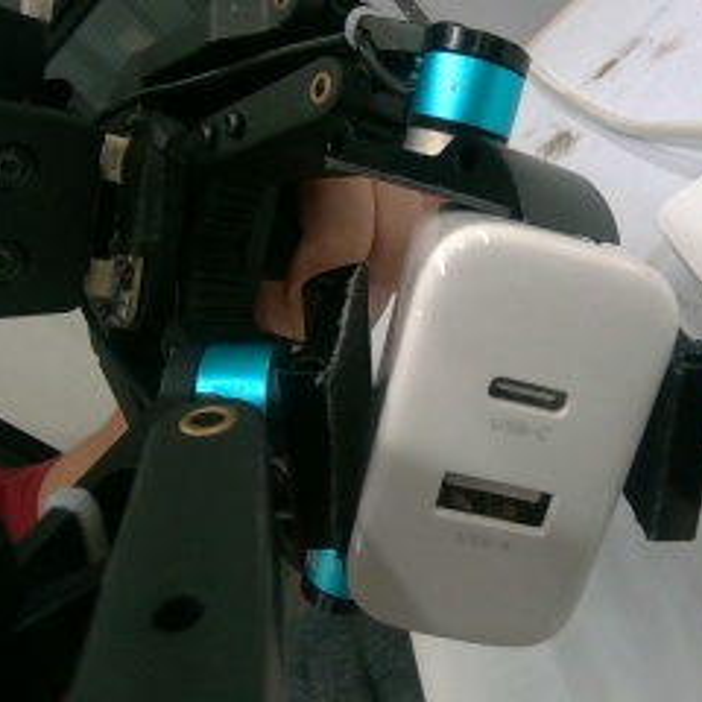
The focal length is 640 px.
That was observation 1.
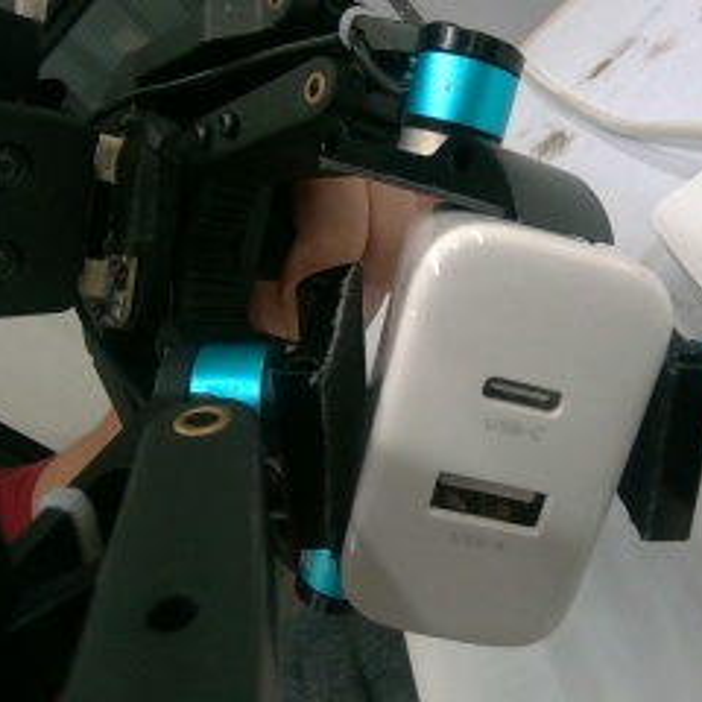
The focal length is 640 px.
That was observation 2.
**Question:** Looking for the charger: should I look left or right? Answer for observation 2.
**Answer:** right

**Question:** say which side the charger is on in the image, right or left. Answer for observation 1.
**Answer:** right

